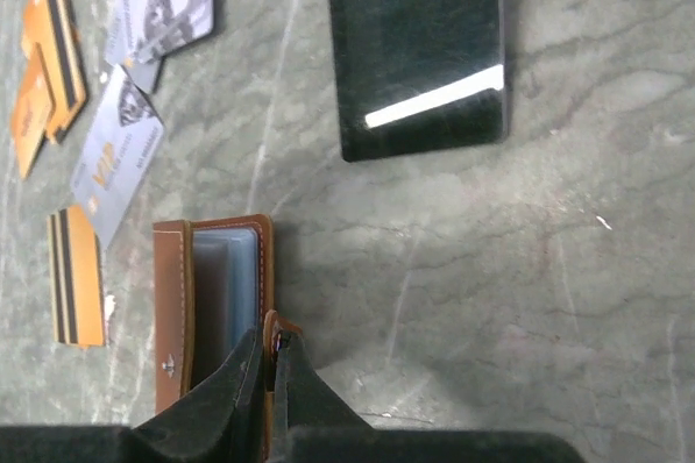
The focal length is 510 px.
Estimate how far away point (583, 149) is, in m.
0.117
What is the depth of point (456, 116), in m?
0.136
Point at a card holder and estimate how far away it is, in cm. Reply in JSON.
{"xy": [206, 301], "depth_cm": 17.4}
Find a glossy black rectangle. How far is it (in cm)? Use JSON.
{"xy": [416, 47], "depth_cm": 14.1}
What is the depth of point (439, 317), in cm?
14.5
